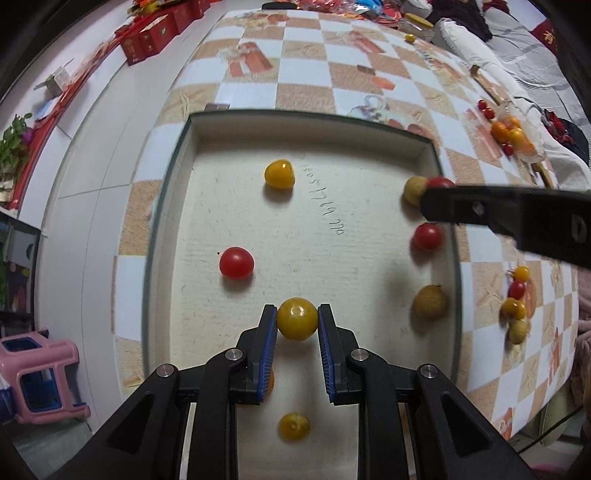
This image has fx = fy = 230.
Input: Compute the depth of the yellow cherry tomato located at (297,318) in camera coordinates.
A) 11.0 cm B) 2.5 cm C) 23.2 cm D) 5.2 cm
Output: A
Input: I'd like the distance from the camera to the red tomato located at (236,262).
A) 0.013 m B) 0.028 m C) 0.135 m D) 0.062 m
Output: C
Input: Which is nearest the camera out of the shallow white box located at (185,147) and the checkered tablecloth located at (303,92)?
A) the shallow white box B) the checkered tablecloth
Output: A
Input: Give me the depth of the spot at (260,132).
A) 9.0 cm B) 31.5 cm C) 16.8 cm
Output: C
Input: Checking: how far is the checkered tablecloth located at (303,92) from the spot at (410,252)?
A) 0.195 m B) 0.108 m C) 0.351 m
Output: A
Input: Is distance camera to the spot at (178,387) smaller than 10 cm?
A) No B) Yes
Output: B
